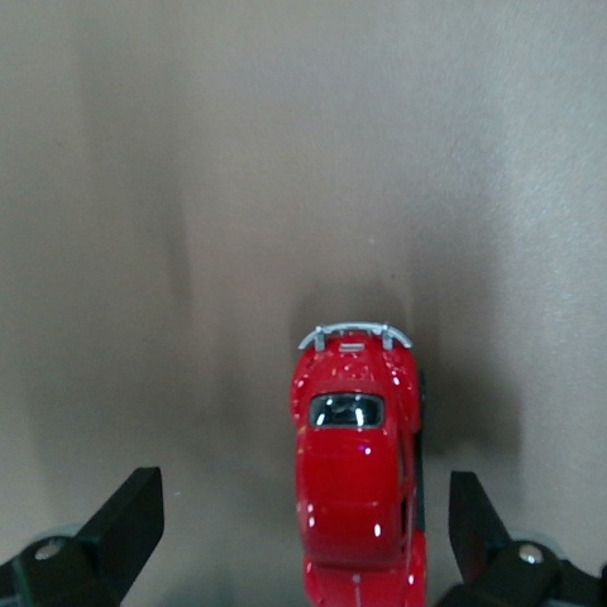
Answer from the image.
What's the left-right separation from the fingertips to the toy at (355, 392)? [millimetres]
My estimate is 15 millimetres right.
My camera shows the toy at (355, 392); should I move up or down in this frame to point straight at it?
Up.
